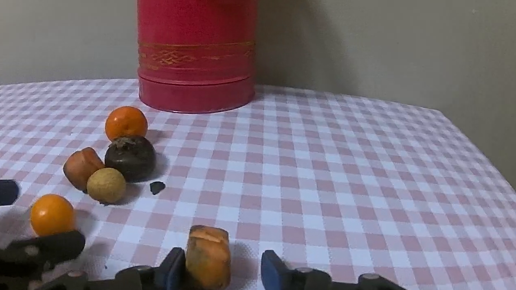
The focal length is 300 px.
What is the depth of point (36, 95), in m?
0.397
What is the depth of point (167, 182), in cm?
23.5
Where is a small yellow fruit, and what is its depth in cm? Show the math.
Pixel: (107, 185)
Endpoints: (99, 201), (113, 168)
Size in pixels = √((113 - 99)² + (201 - 168)²) = 36 px
Physical size ≈ 2.5 cm
Depth = focal length × physical size / size in pixels = 300 × 2.5 / 36 = 20.8 cm
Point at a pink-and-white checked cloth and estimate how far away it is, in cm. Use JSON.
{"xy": [352, 186], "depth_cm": 23.7}
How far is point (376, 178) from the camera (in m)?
0.248
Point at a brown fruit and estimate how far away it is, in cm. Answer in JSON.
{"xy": [82, 163], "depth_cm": 20.5}
